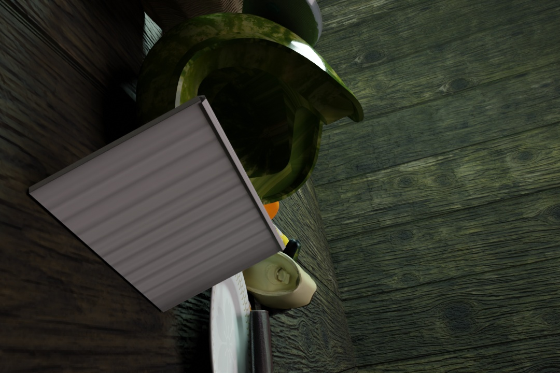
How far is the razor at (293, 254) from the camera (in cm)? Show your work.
Edge pixels: (297, 239), (274, 313)
Real span parallel to the image plane ≈ 14.7 cm
Apparent span = √((297 − 274)² + (313 − 239)²) = 77 px
Focal length ≈ 480 px
Depth = focal length × real span ÷ apparent span = 480 × 14.7 ÷ 77 = 91.6 cm
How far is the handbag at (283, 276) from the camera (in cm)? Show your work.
Edge pixels: (255, 297), (305, 271)
Real span parallel to the image plane ≈ 9.5 cm
Apparent span = √((305 − 255)² + (297 − 271)²) = 56 px
Depth = focal length × real span ÷ apparent span = 480 × 9.5 ÷ 56 = 81.4 cm
